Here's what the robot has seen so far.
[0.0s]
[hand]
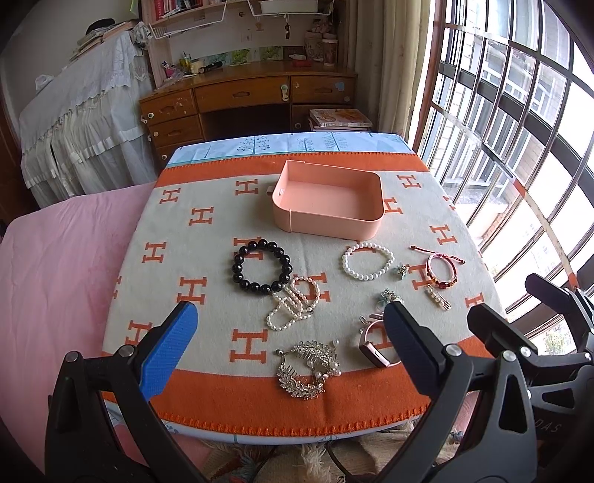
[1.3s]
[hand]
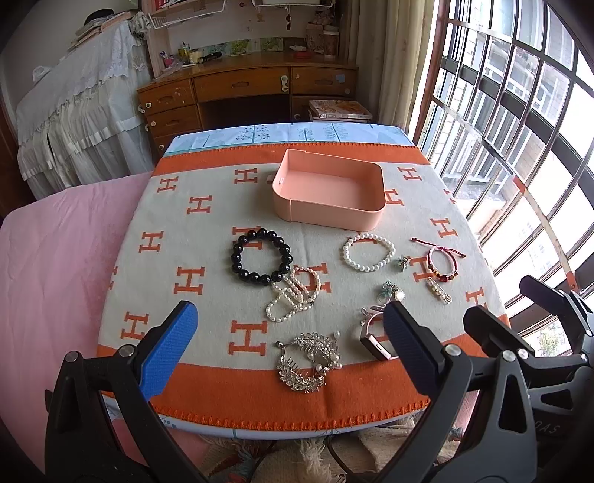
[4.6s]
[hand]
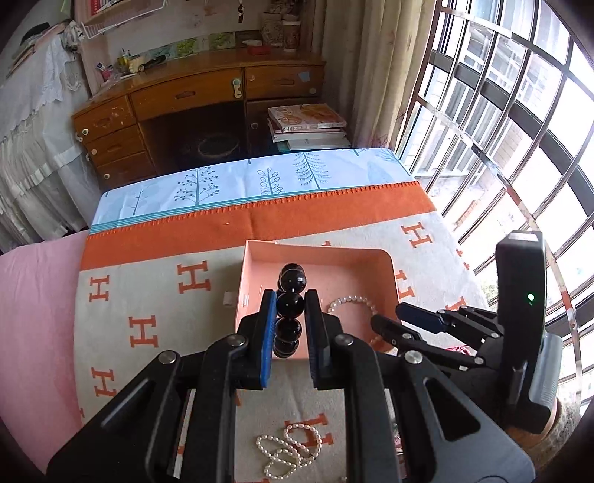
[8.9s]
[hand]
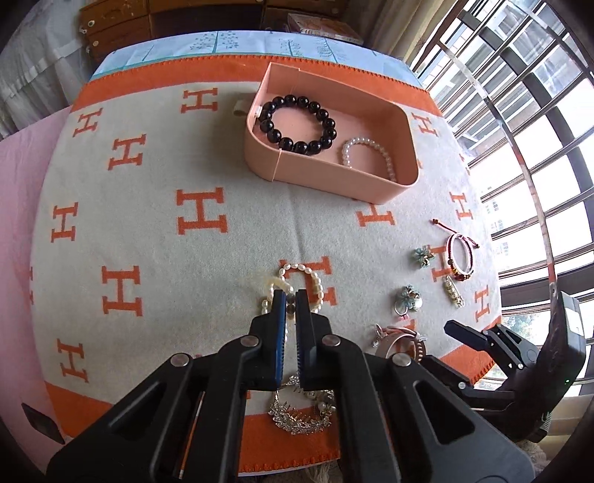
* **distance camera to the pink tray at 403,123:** 9 inches
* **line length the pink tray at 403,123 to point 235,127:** 8 inches
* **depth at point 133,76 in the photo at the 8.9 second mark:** 9 inches
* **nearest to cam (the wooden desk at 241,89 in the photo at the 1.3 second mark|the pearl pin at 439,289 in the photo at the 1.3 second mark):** The pearl pin
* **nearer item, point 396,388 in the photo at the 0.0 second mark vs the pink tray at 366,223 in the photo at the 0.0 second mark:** Point 396,388 in the photo at the 0.0 second mark
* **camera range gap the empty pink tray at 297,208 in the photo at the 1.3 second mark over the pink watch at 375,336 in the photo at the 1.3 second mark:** 3 inches
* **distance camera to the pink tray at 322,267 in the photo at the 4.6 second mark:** 12 inches
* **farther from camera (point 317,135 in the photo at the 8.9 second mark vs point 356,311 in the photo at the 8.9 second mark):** Point 317,135 in the photo at the 8.9 second mark
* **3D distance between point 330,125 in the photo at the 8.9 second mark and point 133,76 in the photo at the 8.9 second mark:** 12 inches
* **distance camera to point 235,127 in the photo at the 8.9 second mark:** 9 inches
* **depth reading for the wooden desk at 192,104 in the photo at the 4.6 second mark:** 31 inches
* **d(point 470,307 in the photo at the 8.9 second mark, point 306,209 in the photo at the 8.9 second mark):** 10 inches
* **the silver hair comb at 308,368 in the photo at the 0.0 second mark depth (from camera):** 9 inches
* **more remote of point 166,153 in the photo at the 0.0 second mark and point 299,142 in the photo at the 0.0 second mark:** Point 166,153 in the photo at the 0.0 second mark
